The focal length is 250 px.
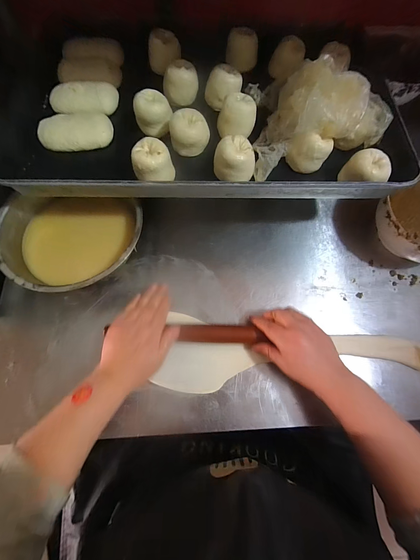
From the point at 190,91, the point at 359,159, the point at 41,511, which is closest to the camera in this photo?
the point at 41,511

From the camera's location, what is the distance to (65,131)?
377mm

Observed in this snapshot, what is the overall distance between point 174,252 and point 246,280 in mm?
143

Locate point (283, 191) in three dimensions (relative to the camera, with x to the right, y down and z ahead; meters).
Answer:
(0.107, -0.128, 0.360)

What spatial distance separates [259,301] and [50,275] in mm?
354

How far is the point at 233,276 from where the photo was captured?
44.9 cm

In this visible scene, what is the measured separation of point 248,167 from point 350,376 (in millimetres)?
310

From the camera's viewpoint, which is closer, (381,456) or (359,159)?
(381,456)

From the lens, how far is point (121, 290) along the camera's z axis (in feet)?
1.425

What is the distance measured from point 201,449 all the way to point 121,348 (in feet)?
0.647

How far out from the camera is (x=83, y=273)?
428 mm

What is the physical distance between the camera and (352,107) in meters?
0.338

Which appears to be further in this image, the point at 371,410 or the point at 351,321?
the point at 351,321

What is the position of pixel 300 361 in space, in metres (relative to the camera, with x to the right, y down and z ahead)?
(0.121, 0.108, 0.331)

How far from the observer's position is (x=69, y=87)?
1.368ft

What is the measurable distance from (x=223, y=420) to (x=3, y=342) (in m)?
0.371

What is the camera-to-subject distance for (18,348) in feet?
1.304

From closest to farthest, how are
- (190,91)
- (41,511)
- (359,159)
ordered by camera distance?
(41,511), (359,159), (190,91)

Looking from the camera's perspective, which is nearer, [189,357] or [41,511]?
[41,511]

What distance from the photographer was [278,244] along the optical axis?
0.471 m

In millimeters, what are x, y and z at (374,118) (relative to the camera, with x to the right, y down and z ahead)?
(246, -243, 373)

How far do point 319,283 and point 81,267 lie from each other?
1.380 feet

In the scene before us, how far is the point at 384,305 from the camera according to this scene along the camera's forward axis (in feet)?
1.449
